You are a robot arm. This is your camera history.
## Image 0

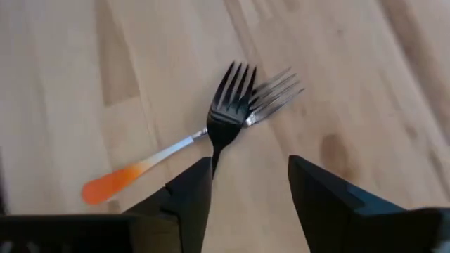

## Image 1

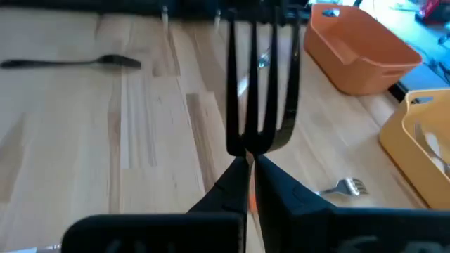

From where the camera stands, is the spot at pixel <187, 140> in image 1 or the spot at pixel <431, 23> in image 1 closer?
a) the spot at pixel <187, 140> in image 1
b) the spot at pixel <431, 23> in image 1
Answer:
a
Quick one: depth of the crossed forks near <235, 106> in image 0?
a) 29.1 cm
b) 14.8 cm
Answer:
b
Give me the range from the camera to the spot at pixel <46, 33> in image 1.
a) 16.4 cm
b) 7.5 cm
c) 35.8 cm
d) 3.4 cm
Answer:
c
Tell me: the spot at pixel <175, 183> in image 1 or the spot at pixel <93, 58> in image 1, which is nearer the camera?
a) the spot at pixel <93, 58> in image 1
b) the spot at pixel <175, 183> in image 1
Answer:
b
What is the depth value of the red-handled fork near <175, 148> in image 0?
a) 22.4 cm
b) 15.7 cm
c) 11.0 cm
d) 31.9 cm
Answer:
b
